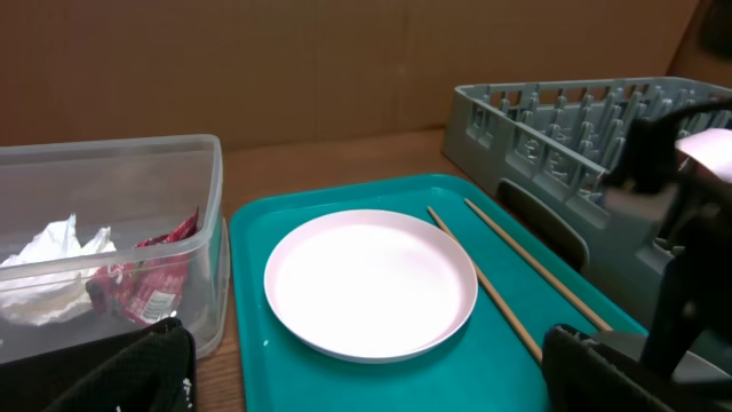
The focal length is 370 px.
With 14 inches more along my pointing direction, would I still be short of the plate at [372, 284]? Nope.
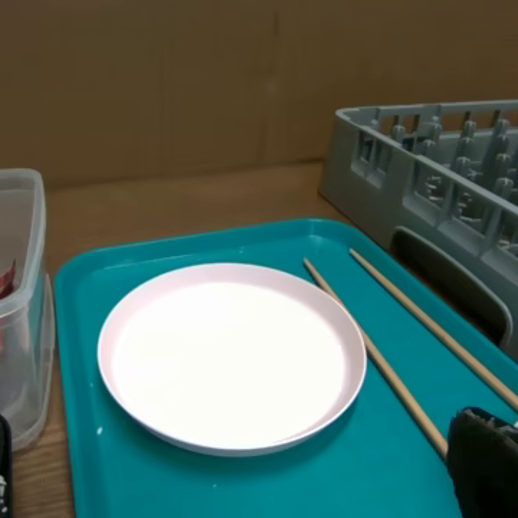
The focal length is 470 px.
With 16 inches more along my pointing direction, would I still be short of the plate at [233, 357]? Nope.
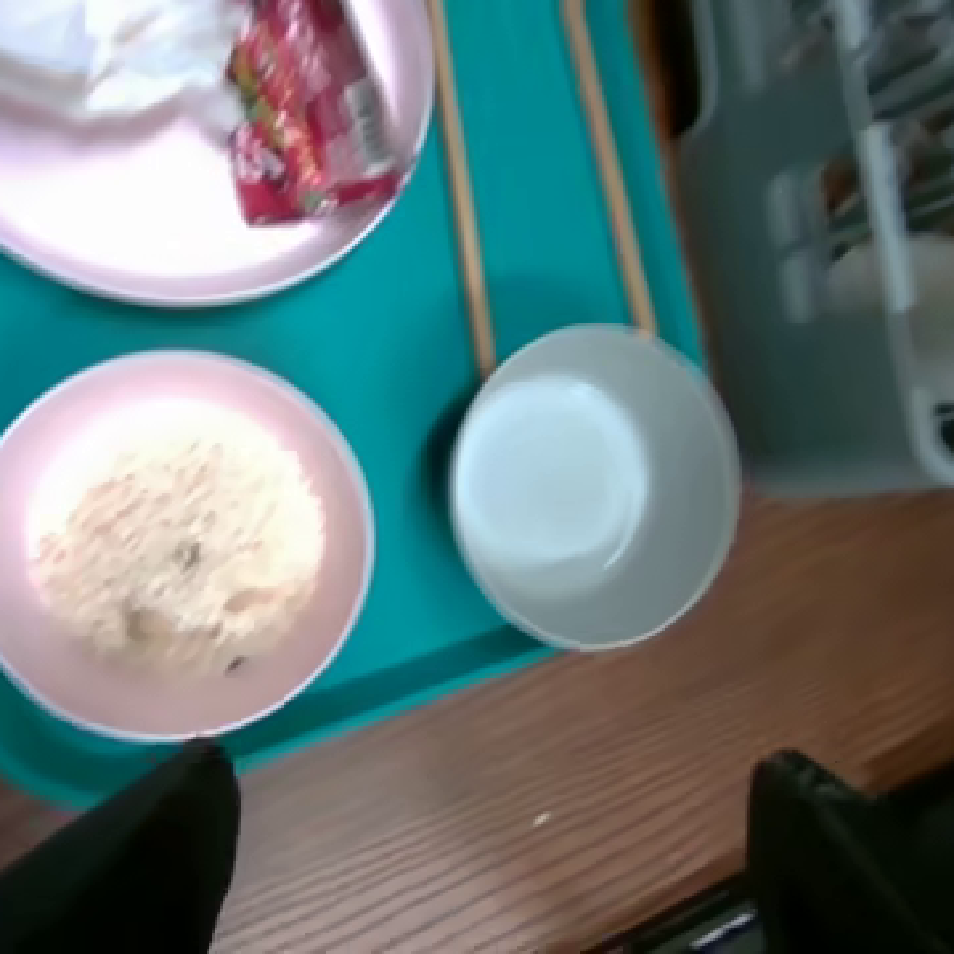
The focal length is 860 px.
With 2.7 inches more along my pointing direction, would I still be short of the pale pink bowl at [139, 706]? Yep.
